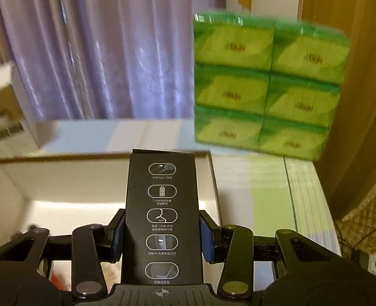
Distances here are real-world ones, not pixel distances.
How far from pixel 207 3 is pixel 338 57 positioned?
929 mm

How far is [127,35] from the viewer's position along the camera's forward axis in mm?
1219

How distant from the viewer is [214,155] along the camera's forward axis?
0.49m

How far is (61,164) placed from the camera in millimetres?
332

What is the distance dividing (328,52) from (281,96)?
0.12 meters

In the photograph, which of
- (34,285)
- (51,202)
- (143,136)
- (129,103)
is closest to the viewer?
(34,285)

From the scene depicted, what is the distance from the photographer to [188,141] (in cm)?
52.0

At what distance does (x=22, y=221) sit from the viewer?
36.7cm

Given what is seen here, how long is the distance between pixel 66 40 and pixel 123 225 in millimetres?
1366

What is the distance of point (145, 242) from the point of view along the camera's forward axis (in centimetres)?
10.9

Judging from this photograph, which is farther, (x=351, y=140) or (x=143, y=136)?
(x=351, y=140)

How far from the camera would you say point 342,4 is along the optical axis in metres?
0.36

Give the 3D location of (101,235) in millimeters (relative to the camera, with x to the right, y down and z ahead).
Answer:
(-35, 34, 94)

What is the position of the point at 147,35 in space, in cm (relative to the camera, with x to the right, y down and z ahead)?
(-20.3, -62.1, 120.6)

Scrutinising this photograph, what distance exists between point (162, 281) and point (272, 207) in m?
0.34

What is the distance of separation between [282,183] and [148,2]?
108.8cm

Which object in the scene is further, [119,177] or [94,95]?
[94,95]

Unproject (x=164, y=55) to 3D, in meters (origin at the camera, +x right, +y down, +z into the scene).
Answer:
(-0.117, -0.527, 1.283)

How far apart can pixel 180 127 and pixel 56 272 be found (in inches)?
15.04

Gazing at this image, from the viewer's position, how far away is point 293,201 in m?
0.41

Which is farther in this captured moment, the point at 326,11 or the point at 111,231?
the point at 326,11

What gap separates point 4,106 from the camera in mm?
388

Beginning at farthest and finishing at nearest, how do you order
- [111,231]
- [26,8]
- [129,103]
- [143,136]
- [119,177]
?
[129,103] → [26,8] → [143,136] → [119,177] → [111,231]
